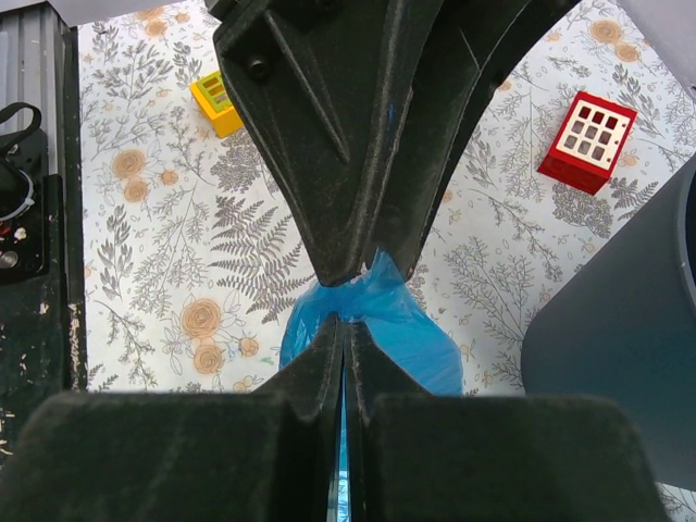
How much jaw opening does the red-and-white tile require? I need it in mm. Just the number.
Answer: 63
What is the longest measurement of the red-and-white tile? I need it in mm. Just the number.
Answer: 102
